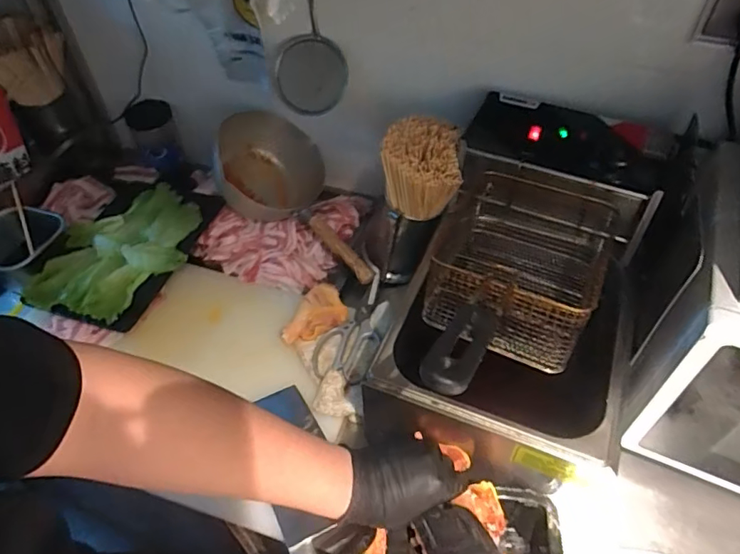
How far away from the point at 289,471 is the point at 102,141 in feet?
3.061

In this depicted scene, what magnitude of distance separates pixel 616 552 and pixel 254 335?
1.790 ft

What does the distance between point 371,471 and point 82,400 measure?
0.859 feet

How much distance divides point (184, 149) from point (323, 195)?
1.002 feet

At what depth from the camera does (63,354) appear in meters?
0.330

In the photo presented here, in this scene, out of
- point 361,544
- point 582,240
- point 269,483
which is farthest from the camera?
point 582,240

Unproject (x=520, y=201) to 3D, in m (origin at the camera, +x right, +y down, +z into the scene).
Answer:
(0.199, -0.100, 0.688)

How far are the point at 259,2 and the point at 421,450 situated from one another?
638mm

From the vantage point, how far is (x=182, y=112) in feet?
3.295

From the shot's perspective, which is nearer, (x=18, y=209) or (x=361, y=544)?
(x=361, y=544)

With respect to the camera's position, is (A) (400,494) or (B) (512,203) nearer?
(A) (400,494)

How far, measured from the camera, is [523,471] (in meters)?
0.591

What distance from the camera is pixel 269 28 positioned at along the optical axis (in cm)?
77.4

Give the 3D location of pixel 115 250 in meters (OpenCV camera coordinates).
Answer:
(-0.410, -0.043, 0.837)

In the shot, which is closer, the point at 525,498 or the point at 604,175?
the point at 525,498

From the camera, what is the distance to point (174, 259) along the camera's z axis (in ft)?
2.644

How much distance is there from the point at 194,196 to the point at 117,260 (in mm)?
170

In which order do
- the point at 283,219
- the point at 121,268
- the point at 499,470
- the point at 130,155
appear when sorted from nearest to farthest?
the point at 499,470 < the point at 121,268 < the point at 283,219 < the point at 130,155

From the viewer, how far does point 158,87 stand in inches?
37.31

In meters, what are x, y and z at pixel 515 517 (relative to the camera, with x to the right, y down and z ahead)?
(0.173, 0.286, 0.617)

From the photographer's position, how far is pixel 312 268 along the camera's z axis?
882 mm

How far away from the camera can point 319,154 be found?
954mm

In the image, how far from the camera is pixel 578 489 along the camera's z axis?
2.121 feet
